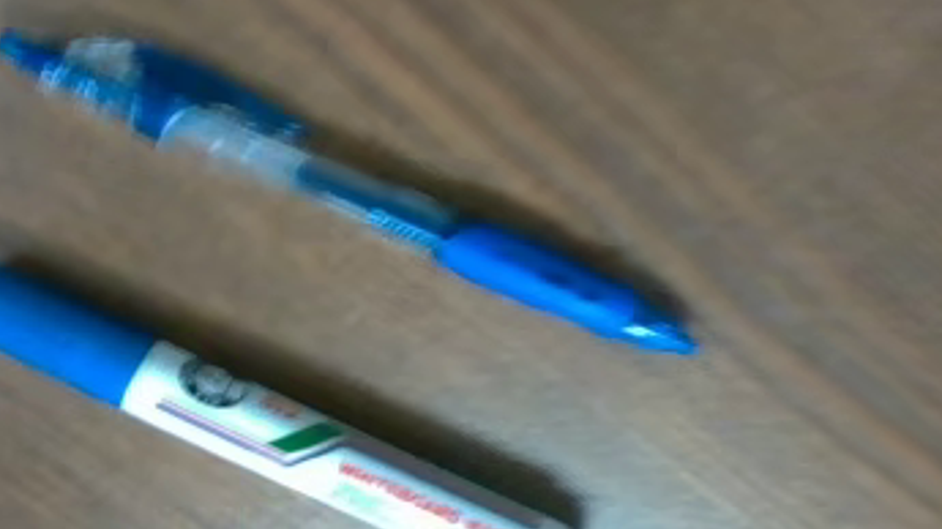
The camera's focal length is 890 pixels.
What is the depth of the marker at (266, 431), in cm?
17.4
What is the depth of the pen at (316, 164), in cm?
17.3
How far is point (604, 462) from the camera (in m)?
0.193
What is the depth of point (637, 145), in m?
0.181
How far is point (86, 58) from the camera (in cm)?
16.3
